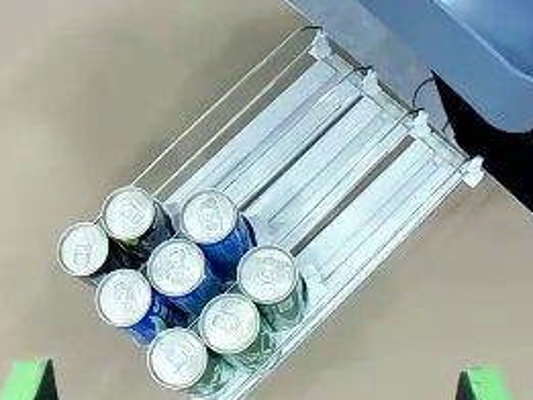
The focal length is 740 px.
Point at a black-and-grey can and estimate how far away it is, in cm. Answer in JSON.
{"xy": [270, 278], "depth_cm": 61.3}
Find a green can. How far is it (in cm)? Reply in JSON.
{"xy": [233, 329], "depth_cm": 60.1}
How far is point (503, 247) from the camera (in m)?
0.725
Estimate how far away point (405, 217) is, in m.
0.751
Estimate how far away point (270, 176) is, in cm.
79.4
